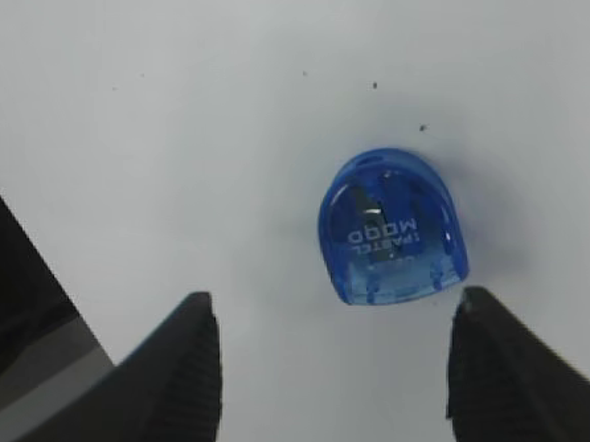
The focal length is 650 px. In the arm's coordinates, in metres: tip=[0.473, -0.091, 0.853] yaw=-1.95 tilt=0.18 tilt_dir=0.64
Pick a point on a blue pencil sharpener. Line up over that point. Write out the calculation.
Blue pencil sharpener: pixel (392, 244)
Spot straight below the gripper: (357, 211)
Error right in the picture ~ 0.010 m
Error up in the picture ~ -0.009 m
Picture right, in the arm's axes = (cos(yaw), sin(yaw)) = (cos(-1.95), sin(-1.95)) = (-0.370, -0.929)
Picture up, in the arm's axes = (-sin(yaw), cos(yaw)) = (0.929, -0.370)
Move = error right * picture right + error up * picture up = 0.010 * (-0.370, -0.929) + (-0.009) * (0.929, -0.370) = (-0.012, -0.006) m
New position = tip + move = (0.473, -0.091) + (-0.012, -0.006) = (0.461, -0.097) m
Distance to move = sqrt((-0.012)**2 + (-0.006)**2) = 0.013 m
Lined up to begin with (within 0.02 m)? 0.013 < 0.02, so yes
